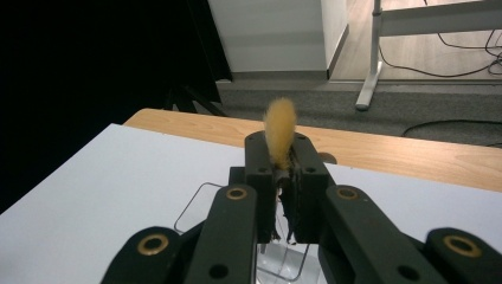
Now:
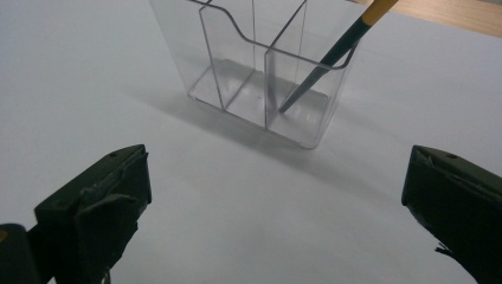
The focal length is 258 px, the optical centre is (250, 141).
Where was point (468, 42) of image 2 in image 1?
[416, 188]
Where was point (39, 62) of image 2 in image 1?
[106, 248]
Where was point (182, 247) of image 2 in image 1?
out of view
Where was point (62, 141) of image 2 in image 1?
out of view
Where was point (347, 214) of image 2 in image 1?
out of view
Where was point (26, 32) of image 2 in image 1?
[97, 223]
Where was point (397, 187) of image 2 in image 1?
out of view
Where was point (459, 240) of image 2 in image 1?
on the gripper
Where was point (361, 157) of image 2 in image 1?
out of view
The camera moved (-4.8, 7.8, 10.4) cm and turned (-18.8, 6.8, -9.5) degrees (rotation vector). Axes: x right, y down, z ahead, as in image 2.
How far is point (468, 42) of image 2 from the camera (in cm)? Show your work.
In image 1: (416, 188)
Lens distortion: small
Without the rotation = (416, 188) rotated by (18.8, -6.8, 9.5) degrees = (371, 125)
Shift in x = 371 - 468 = -97 px
Pixels from centre = 371 - 250 = 121 px
Depth = (focal length * move right - pixels from centre * move ahead) / shift = (258 * (-4.8) - 121 * 10.4) / (-97) = (-1238.4 - 1258.4) / (-97) = -2496.8 / (-97) = 25.7 cm
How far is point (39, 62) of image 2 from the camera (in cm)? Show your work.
In image 1: (106, 248)
Lens distortion: small
Without the rotation = (106, 248) rotated by (18.8, -6.8, 9.5) degrees = (65, 135)
Shift in y = 135 - 62 = 73 px
Pixels from centre = 135 - 141 = -6 px
Depth = (focal length * move down - pixels from centre * move ahead) / shift = (258 * 7.8 - (-6) * 10.4) / 73 = (2012.4 - (-62.4)) / 73 = 2074.8 / 73 = 28.4 cm
